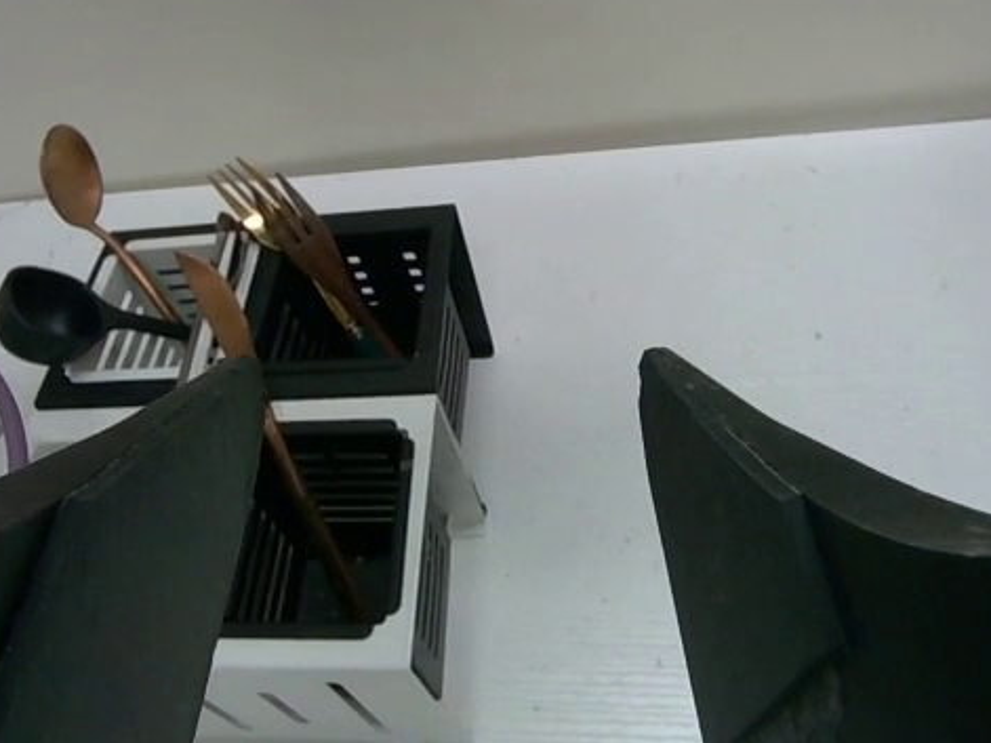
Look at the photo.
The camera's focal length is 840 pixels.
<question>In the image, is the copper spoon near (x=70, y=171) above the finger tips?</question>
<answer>Yes.</answer>
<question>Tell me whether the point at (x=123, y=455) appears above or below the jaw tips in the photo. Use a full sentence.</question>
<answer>In the photo, the point at (x=123, y=455) is below the jaw tips.</answer>
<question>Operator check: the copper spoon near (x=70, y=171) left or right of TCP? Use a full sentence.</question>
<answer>The copper spoon near (x=70, y=171) is positioned to the gripper's left.</answer>
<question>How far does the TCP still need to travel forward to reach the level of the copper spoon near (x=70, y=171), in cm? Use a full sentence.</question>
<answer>Looking down the gripper's axis, the fingertips are behind the copper spoon near (x=70, y=171) by 22.2 cm.</answer>
